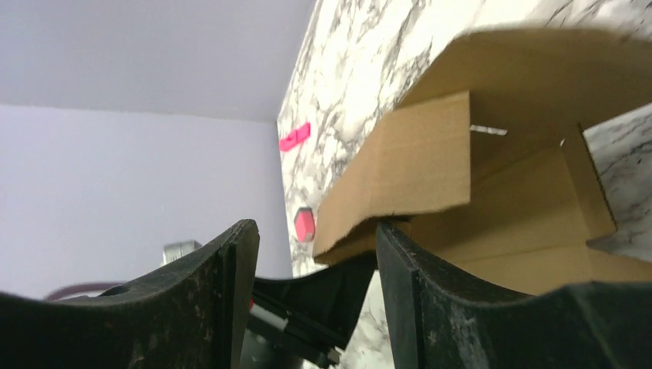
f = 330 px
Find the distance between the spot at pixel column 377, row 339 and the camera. Around 37.6 centimeters.
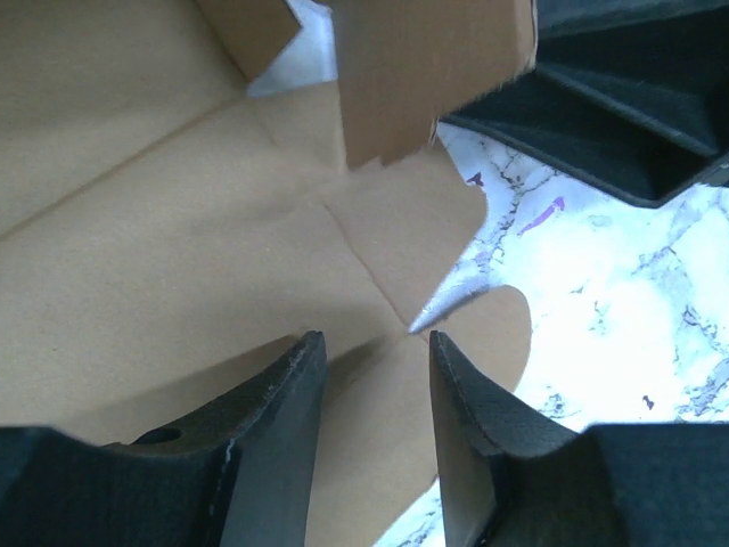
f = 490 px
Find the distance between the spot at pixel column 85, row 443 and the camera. Around 4.1 centimeters.
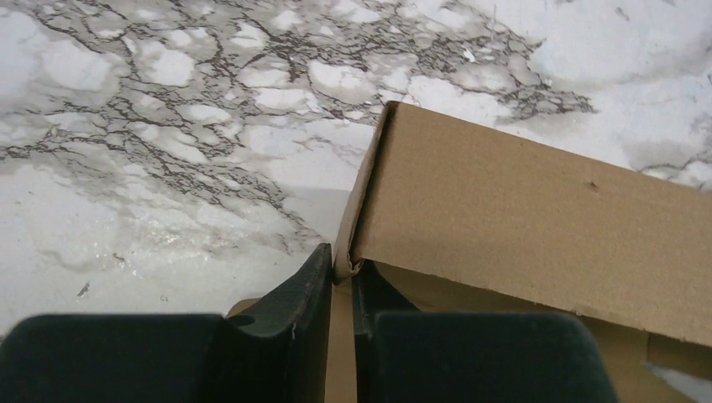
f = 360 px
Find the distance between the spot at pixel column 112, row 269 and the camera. Around 16.7 centimeters.
